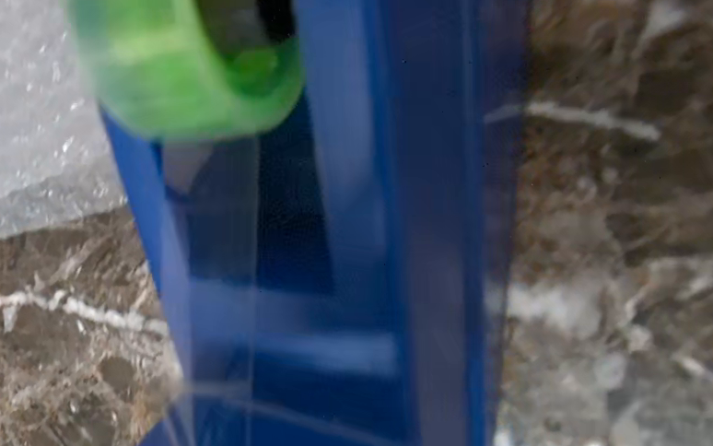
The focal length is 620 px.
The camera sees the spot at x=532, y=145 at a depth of 14 cm.
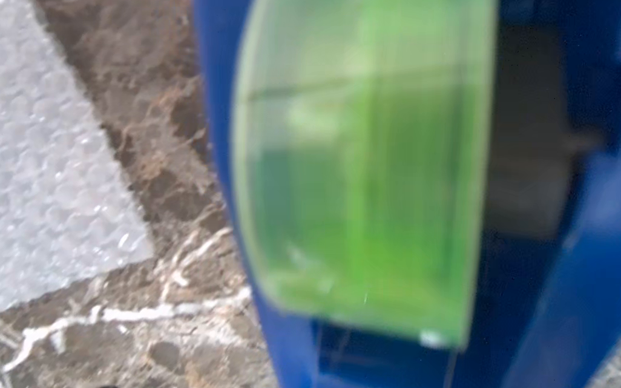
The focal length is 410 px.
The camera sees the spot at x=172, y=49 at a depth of 12 cm.
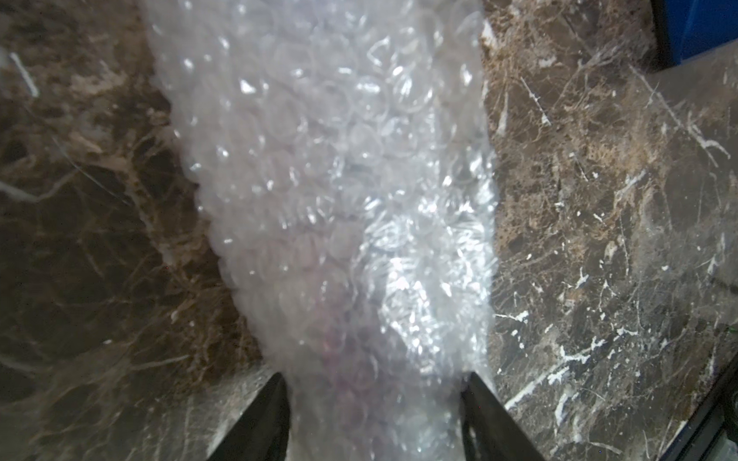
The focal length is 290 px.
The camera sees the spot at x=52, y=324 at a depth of 10 cm.
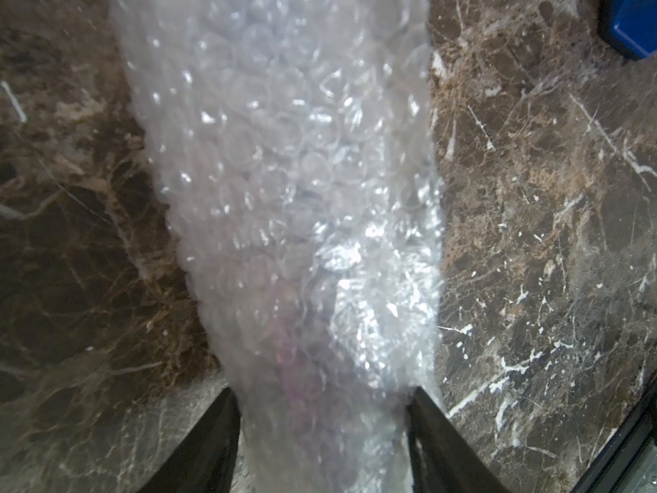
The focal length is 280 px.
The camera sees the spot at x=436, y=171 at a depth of 16 cm.
